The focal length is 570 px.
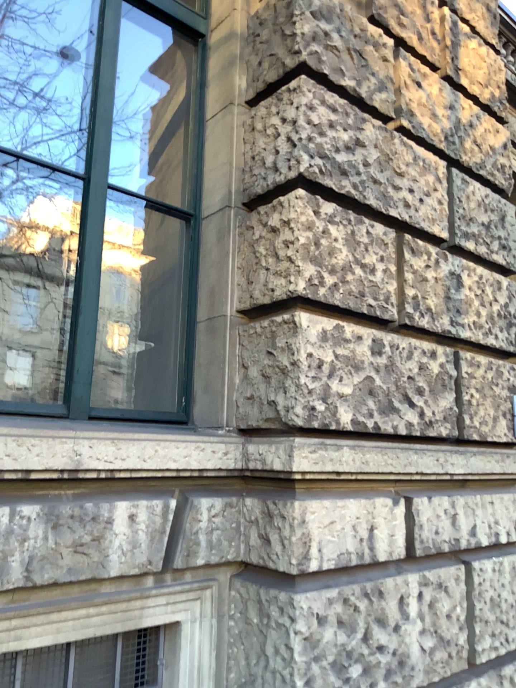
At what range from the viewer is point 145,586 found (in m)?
1.98

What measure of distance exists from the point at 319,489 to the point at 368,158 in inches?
59.0

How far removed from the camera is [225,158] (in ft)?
8.61

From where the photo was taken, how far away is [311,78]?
2.45m

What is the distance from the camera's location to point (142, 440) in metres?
2.01

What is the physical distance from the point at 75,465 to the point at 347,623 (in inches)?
45.6

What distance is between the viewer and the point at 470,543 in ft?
8.82

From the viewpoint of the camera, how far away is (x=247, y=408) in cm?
231

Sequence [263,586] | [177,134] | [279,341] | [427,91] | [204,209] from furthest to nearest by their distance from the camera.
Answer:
1. [177,134]
2. [427,91]
3. [204,209]
4. [279,341]
5. [263,586]

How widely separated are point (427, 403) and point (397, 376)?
23cm

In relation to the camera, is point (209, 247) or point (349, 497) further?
point (209, 247)

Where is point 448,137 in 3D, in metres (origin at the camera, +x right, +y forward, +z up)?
(1.07, 3.17, 1.11)

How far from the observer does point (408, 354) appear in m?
2.62

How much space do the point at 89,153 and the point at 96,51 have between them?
50 centimetres

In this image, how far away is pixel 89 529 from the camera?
6.05ft

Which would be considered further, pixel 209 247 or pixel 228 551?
pixel 209 247

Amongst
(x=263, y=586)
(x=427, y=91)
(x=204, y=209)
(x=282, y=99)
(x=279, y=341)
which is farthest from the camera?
(x=427, y=91)

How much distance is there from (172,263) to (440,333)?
5.24 ft

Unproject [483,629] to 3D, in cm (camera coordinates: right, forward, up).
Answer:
(107, 268, -138)

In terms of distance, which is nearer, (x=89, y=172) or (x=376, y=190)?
(x=89, y=172)

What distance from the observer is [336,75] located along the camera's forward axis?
8.31ft

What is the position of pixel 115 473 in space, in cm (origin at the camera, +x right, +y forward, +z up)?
(-48, 193, -46)

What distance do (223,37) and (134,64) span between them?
1740 mm
